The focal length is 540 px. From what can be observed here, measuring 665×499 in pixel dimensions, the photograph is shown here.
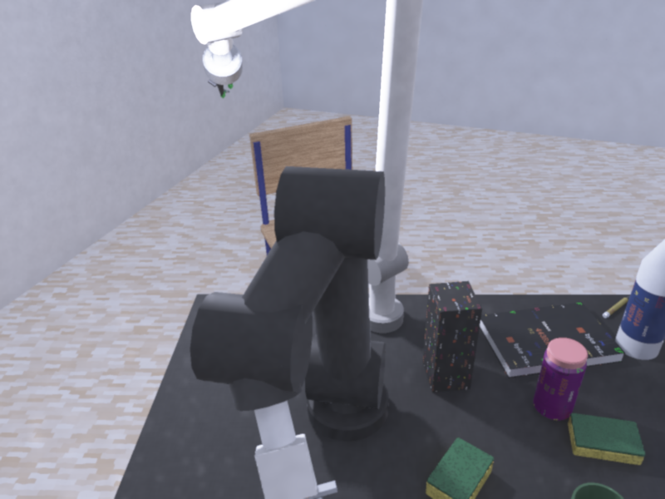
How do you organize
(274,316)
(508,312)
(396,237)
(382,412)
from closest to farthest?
(274,316) → (382,412) → (396,237) → (508,312)

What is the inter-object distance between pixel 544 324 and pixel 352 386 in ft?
1.516

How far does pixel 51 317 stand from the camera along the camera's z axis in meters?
2.532

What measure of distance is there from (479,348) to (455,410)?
0.169 metres

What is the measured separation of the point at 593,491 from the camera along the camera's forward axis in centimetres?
73.9

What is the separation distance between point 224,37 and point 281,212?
577mm

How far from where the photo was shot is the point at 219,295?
648 millimetres

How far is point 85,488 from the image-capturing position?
178.6cm

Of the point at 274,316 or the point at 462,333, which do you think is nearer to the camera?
the point at 274,316

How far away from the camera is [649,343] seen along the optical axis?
1.003 meters

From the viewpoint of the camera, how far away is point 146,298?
2.629 metres

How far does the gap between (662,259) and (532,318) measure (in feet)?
0.865

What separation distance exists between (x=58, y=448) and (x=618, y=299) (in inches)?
72.72

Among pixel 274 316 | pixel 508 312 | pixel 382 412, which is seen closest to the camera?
pixel 274 316

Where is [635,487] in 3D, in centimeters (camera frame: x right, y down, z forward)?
(45.1, 35.4, 81.0)

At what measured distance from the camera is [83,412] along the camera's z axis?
205.1 cm

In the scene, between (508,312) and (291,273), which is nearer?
(291,273)

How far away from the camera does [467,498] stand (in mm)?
768

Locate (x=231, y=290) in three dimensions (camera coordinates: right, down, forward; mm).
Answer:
(-492, 201, 2656)

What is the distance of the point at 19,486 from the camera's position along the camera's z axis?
179.9cm

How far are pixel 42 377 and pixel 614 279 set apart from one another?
2596mm

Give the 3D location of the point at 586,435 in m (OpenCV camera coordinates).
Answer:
(0.400, 0.293, 0.859)

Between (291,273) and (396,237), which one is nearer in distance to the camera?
(291,273)
